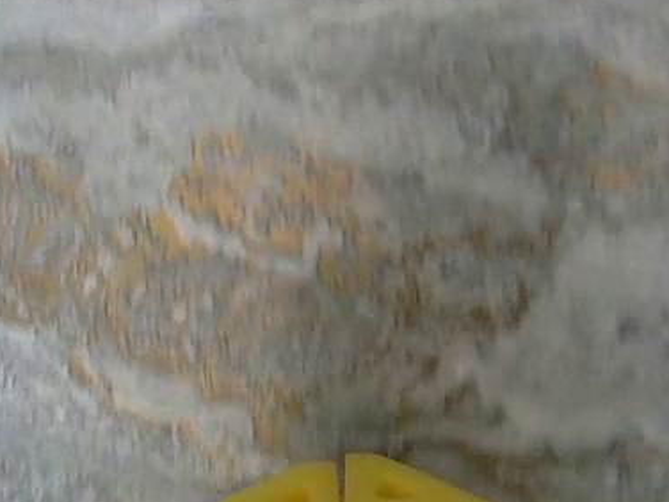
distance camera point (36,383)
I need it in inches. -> 4 inches.
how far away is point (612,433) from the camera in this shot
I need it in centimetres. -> 9 centimetres.
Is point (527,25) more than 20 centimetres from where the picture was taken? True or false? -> False.
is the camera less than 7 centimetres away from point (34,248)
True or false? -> False.
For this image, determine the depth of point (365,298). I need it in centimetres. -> 9 centimetres.
